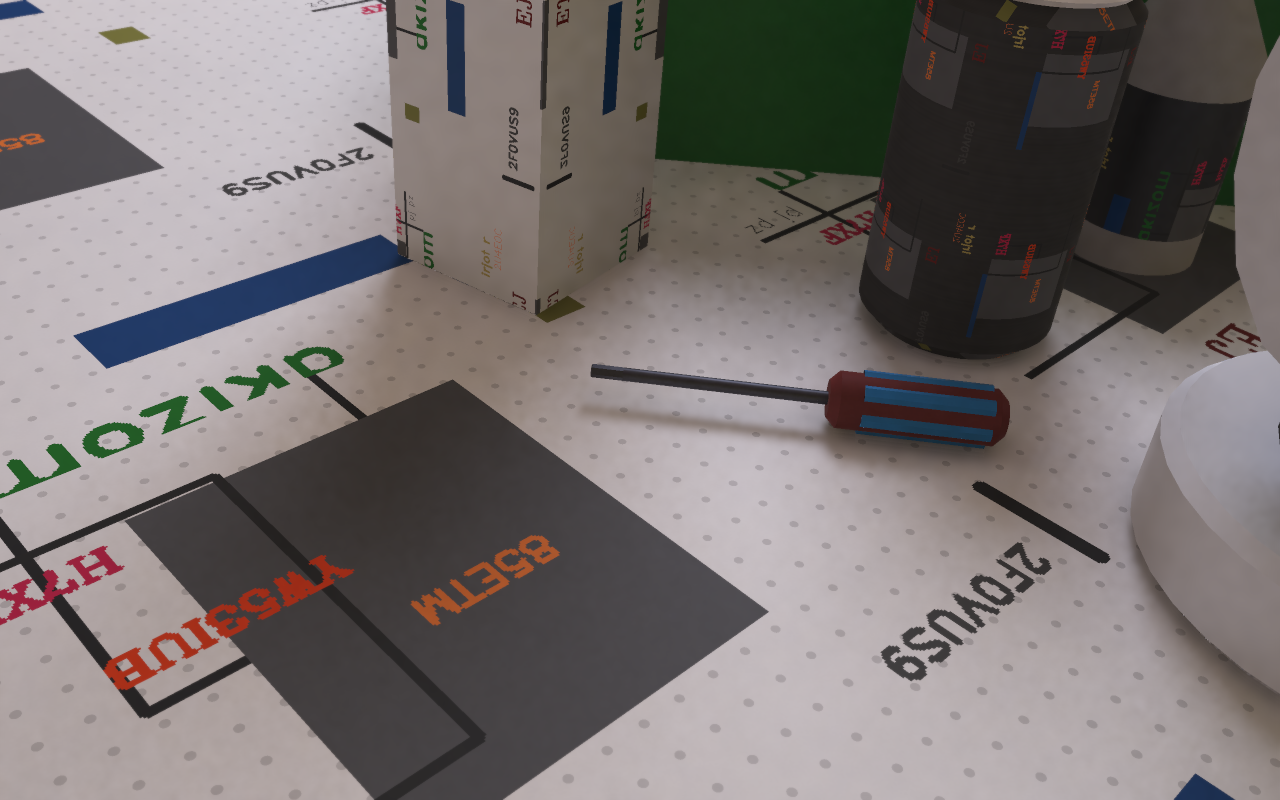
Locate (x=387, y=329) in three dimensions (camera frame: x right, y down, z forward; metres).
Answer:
(-0.084, -0.024, 0.408)

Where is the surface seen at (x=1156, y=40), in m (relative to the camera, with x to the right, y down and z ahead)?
(0.185, -0.129, 0.439)

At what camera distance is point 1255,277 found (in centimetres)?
30.6

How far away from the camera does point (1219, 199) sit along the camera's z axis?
1.762 feet

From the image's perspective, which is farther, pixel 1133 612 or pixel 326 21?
pixel 326 21

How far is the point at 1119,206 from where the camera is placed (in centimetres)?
46.8

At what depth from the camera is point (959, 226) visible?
1.269 ft

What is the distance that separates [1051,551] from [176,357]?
0.887ft

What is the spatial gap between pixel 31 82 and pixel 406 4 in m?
0.26

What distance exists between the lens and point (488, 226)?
415 millimetres

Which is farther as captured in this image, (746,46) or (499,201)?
(746,46)

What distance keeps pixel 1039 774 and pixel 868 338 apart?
183mm

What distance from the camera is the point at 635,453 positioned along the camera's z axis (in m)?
0.36

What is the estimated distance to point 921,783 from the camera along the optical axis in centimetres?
27.2

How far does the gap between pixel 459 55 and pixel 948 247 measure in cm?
16.7

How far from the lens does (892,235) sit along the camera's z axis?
40.7 cm

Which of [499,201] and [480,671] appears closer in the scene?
[480,671]
